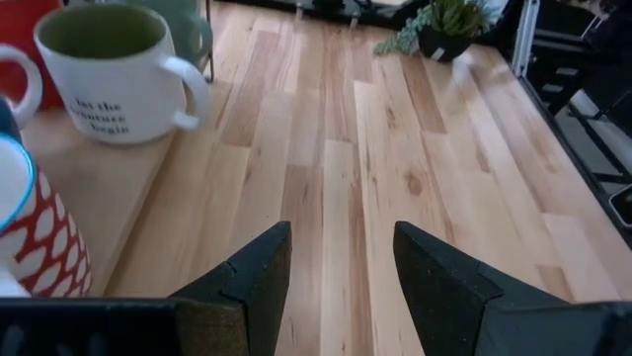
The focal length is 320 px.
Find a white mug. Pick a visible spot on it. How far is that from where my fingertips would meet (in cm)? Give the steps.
Where the fingertips would meet: at (348, 236), depth ≈ 11.0 cm
White mug: at (119, 73), depth ≈ 23.6 cm
Forward = object depth - fingertip depth = 23.6 - 11.0 = 12.6 cm
Right of the fingertips ≈ -15.8 cm
Down from the fingertips ≈ -9.9 cm
Distance = sqrt(forward^2 + right^2 + down^2) = sqrt(12.6^2 + (-15.8)^2 + (-9.9)^2) = 22.5 cm
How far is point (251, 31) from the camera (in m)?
0.555
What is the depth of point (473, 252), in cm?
33.2
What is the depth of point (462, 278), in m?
0.067
